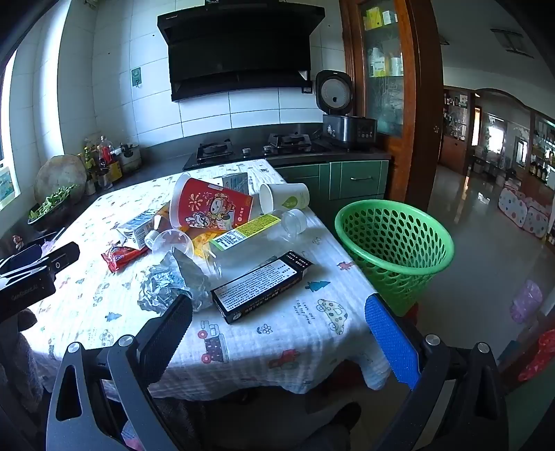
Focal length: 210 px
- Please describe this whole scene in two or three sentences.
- This is a kitchen with white tiled walls, a dark range hood and a black countertop with burners. In front is a table with a patterned cloth, covered with assorted packages, clear plastic containers and a crumpled bag. A green basket stands beside the table, and the room opens onto another area on the right.
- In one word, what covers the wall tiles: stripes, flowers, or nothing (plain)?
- Plain
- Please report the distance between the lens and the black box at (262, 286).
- 24.2 centimeters.
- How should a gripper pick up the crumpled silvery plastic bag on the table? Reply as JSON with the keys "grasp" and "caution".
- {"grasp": "pinch a raised fold of the bag and lift slowly", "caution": "the thin plastic may slip or tear, and there may be something inside"}
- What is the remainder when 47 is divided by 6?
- The remainder is 5
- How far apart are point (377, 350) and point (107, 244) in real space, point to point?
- 55.7 centimeters.
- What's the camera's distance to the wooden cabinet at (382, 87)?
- 97.2 centimeters.
